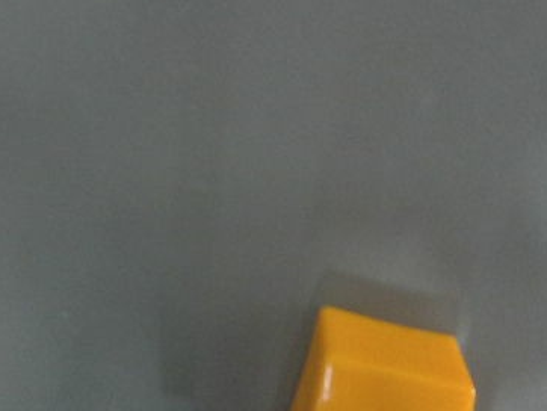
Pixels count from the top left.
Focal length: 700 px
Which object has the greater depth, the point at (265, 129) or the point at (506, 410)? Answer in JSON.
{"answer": "point at (506, 410)"}
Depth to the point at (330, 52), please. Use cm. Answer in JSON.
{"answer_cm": 13.7}
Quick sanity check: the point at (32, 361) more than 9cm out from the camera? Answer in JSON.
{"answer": true}
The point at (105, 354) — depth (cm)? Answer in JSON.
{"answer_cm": 16.5}
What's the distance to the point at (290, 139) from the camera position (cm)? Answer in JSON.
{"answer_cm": 14.5}
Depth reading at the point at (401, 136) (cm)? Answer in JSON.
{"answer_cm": 14.4}
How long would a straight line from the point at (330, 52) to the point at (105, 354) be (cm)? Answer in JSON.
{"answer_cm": 8.7}
